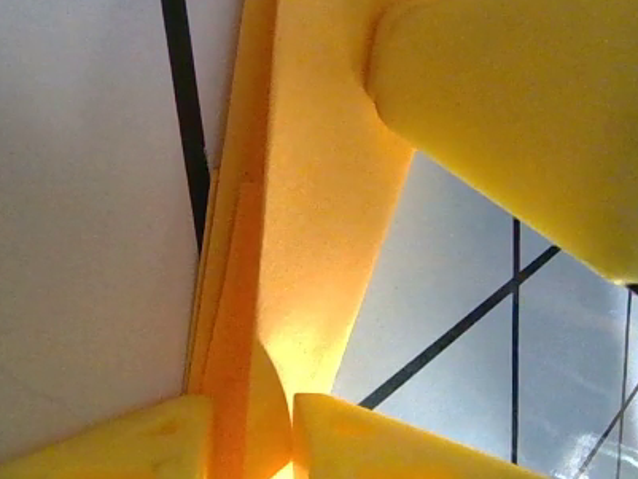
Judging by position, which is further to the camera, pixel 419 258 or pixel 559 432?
pixel 559 432

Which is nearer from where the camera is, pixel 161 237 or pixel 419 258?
pixel 161 237

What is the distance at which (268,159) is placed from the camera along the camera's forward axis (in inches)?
3.50

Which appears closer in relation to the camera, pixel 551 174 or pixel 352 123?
pixel 551 174

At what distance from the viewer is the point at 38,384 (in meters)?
0.074

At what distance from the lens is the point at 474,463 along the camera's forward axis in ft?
0.244

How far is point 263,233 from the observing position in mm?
91

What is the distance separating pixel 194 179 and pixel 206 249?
0.010 m

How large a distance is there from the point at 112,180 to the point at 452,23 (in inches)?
1.81

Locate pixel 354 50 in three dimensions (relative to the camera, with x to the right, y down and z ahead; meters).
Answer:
(0.005, -0.028, 0.094)

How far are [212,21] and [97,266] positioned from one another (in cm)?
3.6

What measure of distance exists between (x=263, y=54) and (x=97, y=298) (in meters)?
0.041

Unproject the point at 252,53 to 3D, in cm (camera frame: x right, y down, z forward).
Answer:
(-0.9, -2.6, 8.7)

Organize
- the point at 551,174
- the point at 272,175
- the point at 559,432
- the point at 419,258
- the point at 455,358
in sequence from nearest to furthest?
the point at 551,174 < the point at 272,175 < the point at 419,258 < the point at 455,358 < the point at 559,432

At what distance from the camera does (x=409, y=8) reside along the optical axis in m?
0.088

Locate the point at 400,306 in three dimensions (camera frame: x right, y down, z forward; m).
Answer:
(0.016, 0.014, 0.134)

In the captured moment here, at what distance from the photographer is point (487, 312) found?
0.167 m

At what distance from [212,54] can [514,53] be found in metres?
0.039

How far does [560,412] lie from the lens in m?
0.225

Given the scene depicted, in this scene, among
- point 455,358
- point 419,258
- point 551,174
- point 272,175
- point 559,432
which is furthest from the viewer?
point 559,432

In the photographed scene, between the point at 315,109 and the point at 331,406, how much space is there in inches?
1.64

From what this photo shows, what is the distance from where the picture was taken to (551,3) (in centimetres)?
6.7

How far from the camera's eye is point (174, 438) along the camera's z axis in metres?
0.076
